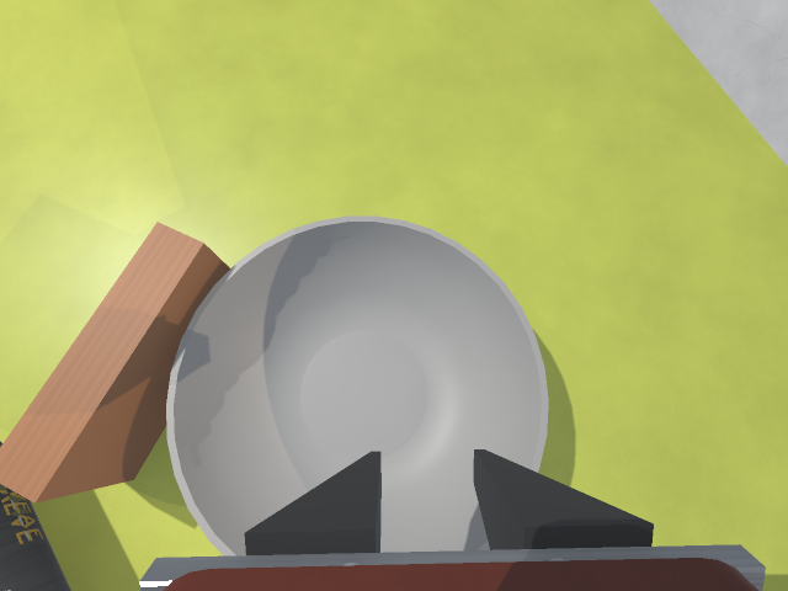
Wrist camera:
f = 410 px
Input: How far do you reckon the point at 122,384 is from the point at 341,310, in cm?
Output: 10
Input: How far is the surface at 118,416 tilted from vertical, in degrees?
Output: 0
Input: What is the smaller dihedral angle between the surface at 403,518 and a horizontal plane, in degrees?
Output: 42
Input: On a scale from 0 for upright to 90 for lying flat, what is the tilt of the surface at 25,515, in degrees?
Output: 15
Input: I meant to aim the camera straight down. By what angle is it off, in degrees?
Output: 17
